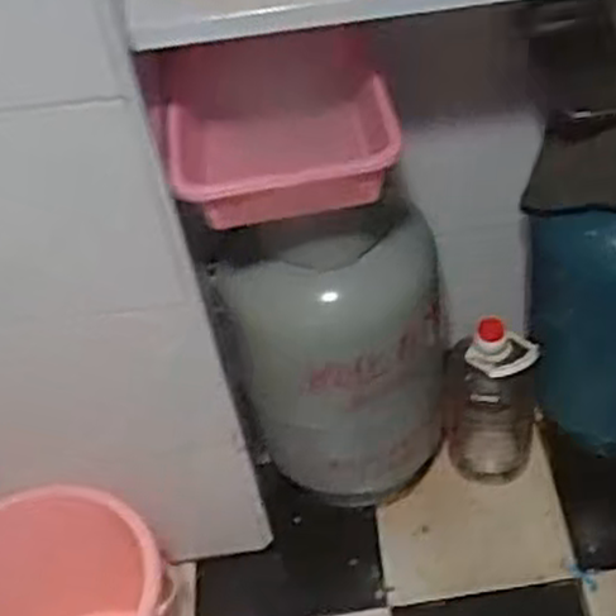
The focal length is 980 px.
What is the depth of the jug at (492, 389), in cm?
154.0
